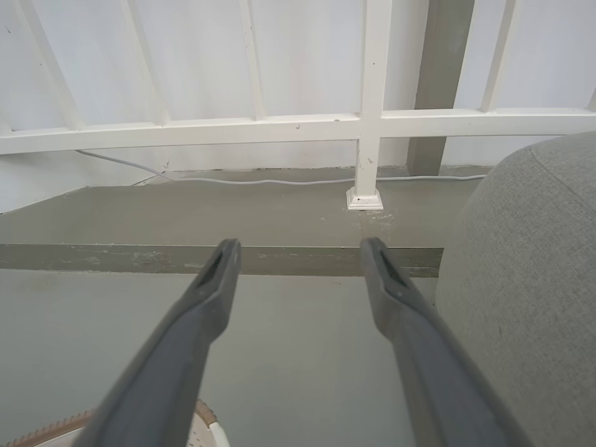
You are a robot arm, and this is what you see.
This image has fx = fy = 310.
The estimated distance from the white railing at pixel x=266, y=126 to the point at x=272, y=374 is 0.420 m.
Of the point at x=519, y=45 and the white railing at pixel x=266, y=126, the one nearer the lens is the white railing at pixel x=266, y=126.
The camera is separated from the rounded grey fabric seat at pixel x=575, y=280 by 0.184 m.
